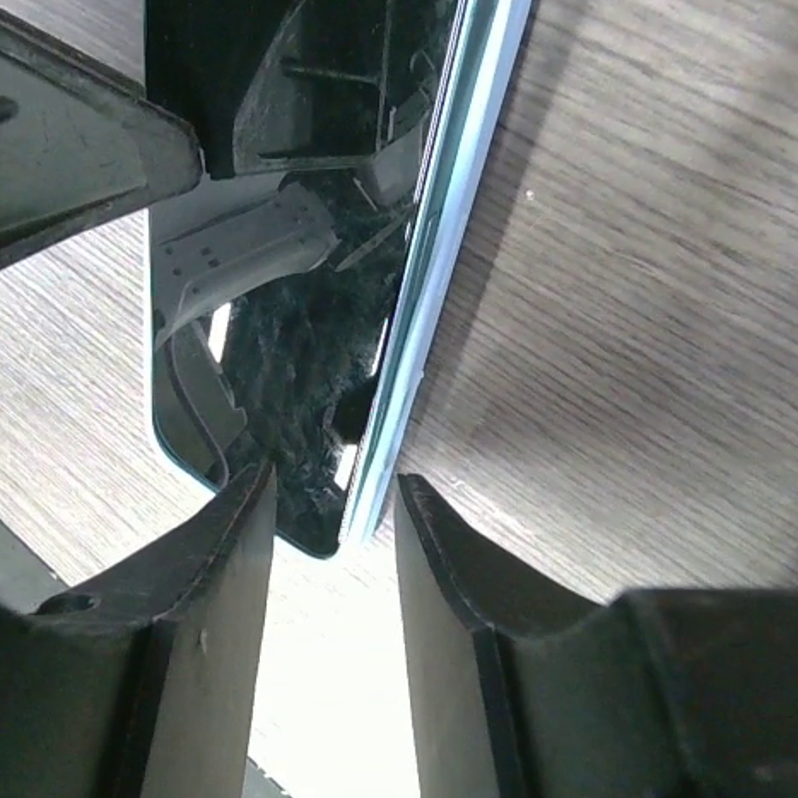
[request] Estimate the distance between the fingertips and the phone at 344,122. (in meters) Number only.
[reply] 0.075
